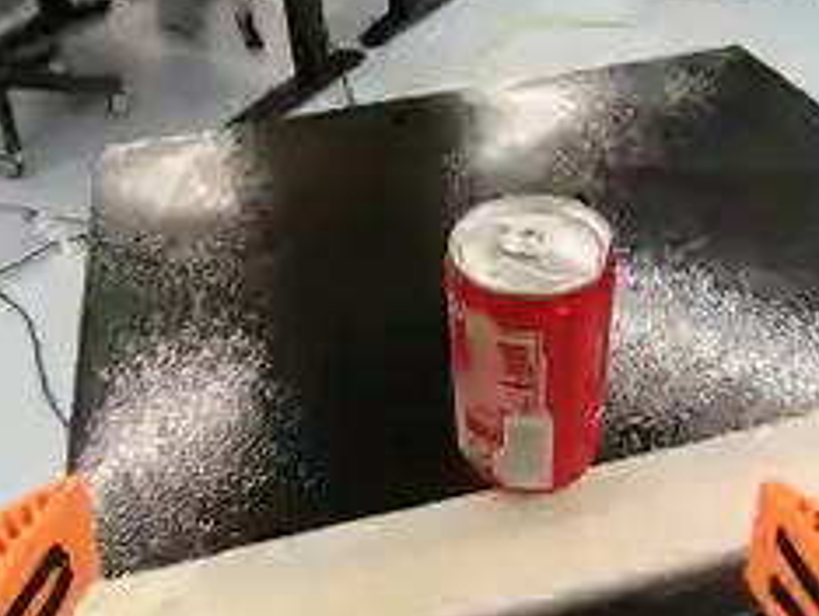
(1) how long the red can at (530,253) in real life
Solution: 4.3 inches.
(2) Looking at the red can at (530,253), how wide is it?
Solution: 2.0 inches.
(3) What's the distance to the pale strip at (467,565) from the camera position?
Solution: 12.2 inches.
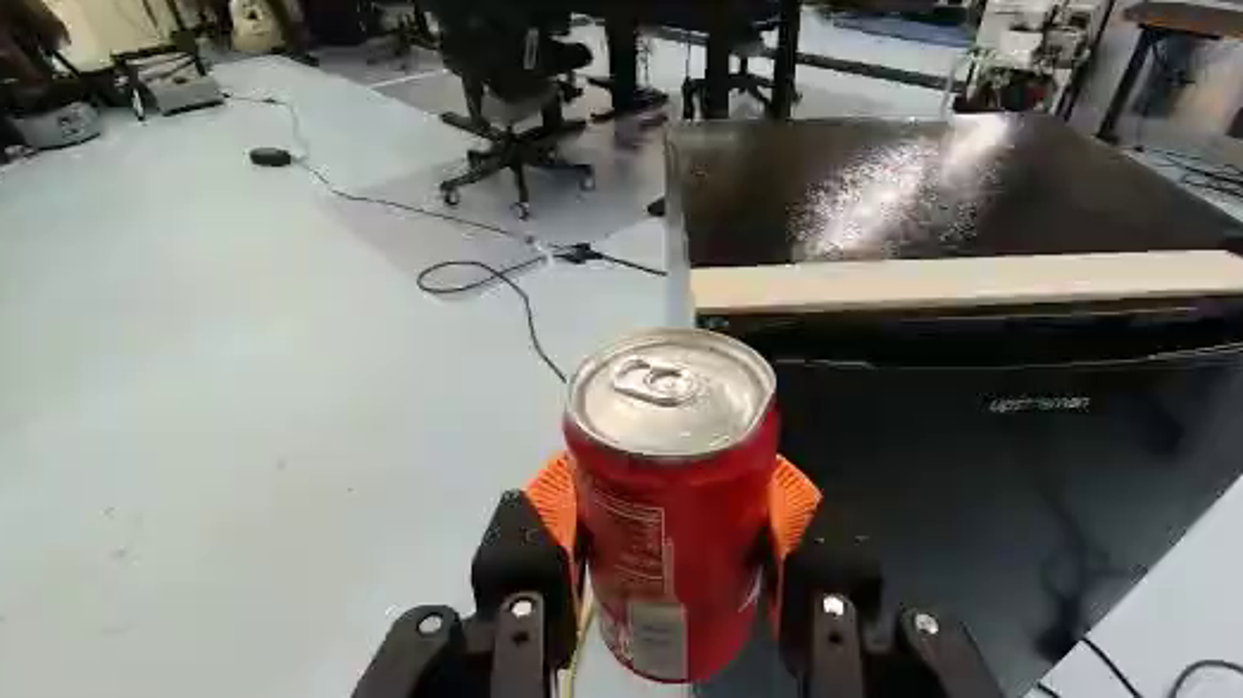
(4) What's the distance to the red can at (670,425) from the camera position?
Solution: 5.4 inches.
